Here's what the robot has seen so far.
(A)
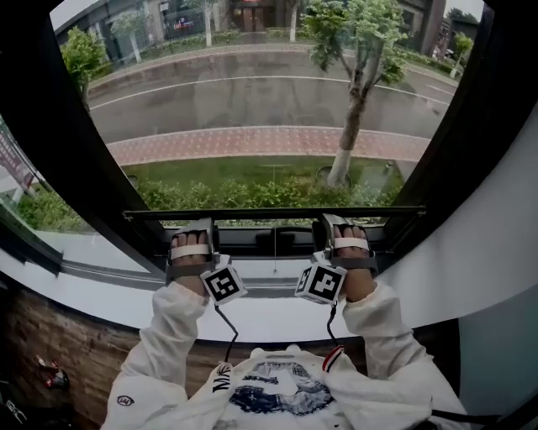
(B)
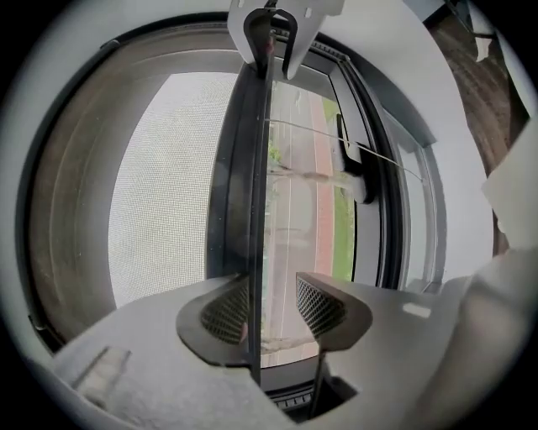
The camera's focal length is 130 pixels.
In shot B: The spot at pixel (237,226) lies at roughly 10 centimeters from the camera.
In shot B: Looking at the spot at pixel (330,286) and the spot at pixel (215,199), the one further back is the spot at pixel (215,199).
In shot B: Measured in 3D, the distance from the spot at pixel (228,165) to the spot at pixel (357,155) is 22 centimeters.
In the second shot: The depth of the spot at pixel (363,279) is 18 centimeters.
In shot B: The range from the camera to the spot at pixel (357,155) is 19 centimeters.
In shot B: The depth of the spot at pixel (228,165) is 11 centimeters.
